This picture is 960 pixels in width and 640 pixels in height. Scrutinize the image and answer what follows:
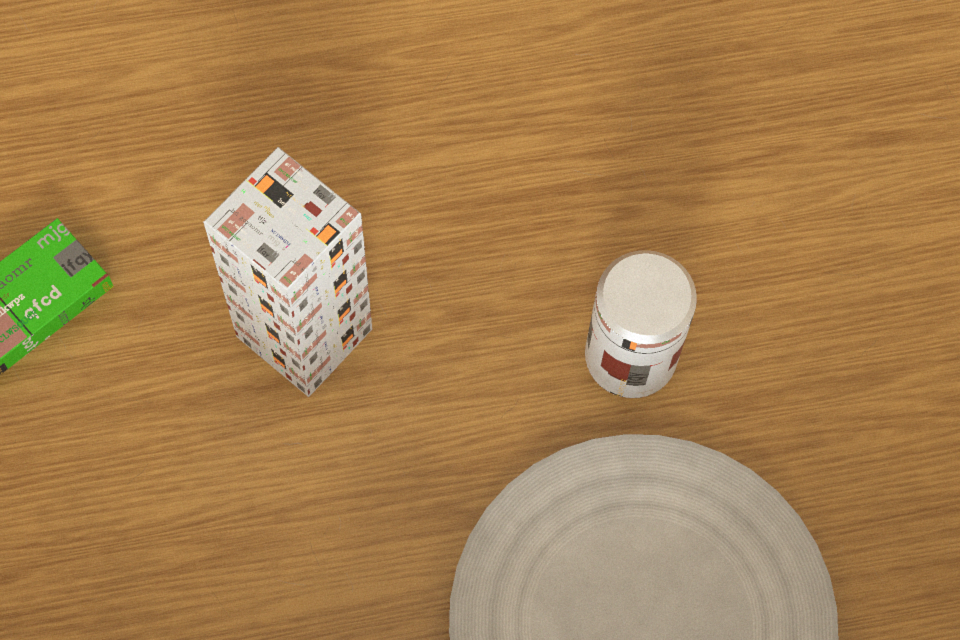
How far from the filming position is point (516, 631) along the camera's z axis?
4.377 feet

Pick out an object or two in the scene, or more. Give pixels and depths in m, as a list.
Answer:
- can [639, 323]: 1.290 m

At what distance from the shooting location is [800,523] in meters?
1.351

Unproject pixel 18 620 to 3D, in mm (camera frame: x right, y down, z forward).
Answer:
(-312, 203, 1338)

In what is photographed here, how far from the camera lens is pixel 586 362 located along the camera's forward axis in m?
1.403

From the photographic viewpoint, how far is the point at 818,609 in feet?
4.374

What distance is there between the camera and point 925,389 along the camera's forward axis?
4.616 ft

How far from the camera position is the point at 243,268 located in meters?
1.237

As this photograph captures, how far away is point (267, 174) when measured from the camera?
4.029ft

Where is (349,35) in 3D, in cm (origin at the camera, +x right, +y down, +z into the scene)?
(-9.9, -21.6, 149.8)

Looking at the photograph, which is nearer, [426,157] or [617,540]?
[617,540]

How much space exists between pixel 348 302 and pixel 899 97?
46.3 centimetres

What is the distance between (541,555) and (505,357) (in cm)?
14.8

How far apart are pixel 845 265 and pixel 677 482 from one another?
0.212 metres

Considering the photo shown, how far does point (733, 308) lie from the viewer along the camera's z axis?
142.6cm

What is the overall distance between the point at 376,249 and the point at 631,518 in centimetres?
27.0

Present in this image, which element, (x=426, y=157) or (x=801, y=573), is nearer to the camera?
(x=801, y=573)
